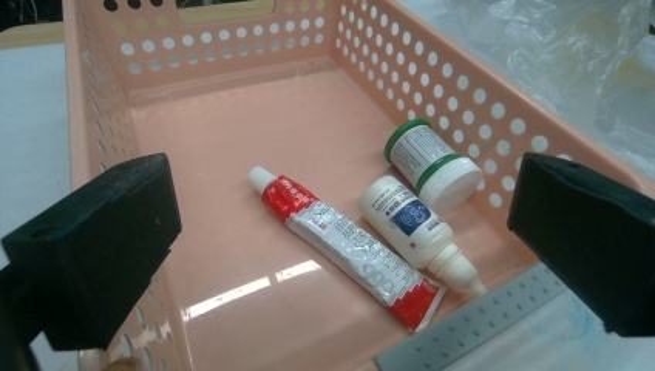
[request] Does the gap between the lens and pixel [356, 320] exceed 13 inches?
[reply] No
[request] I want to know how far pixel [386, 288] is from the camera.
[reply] Around 6.9 inches
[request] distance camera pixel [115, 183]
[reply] Around 2.6 inches
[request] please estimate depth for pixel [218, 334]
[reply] Around 6.5 inches
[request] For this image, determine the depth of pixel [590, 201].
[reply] Around 2.5 inches
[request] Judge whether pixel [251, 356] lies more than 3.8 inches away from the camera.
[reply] Yes
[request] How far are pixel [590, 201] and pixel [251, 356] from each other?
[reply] Around 6.0 inches
